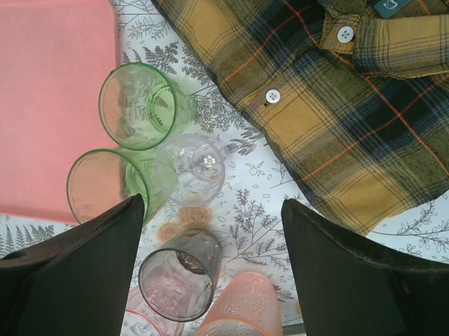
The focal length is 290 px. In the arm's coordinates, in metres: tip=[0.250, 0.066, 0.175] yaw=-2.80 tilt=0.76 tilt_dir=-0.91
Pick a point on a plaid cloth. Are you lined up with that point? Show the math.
Plaid cloth: pixel (359, 130)
Where the gripper would land, going straight down: (259, 161)
Offset right in the picture ≈ 0.088 m
Offset up in the picture ≈ 0.035 m
Picture right, in the arm's axes = (cos(yaw), sin(yaw)) = (cos(-2.80), sin(-2.80)) = (-0.942, -0.335)
Picture up, in the arm's axes = (-sin(yaw), cos(yaw)) = (0.335, -0.942)
Move = offset right × picture right + offset up × picture up = 0.088 × (-0.942, -0.335) + 0.035 × (0.335, -0.942) = (-0.071, -0.062) m
Target = tip + move = (0.250, 0.066) + (-0.071, -0.062) = (0.179, 0.004) m
Length of the move = √((-0.071)² + (-0.062)²) = 0.094 m
Lined up (within 0.02 m)? 0.094 ≥ 0.02, so no
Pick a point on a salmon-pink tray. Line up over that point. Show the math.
Salmon-pink tray: pixel (47, 45)
Where the gripper would land, going straight down: (259, 161)
Offset right in the picture ≈ -0.251 m
Offset up in the picture ≈ 0.130 m
Picture right, in the arm's axes = (cos(yaw), sin(yaw)) = (cos(-2.80), sin(-2.80)) = (-0.942, -0.335)
Picture up, in the arm's axes = (-sin(yaw), cos(yaw)) = (0.335, -0.942)
Move = offset right × picture right + offset up × picture up = -0.251 × (-0.942, -0.335) + 0.130 × (0.335, -0.942) = (0.280, -0.038) m
Target = tip + move = (0.250, 0.066) + (0.280, -0.038) = (0.530, 0.028) m
Length of the move = √(0.280² + (-0.038)²) = 0.283 m
Already lined up (within 0.02 m)? 0.283 ≥ 0.02, so no
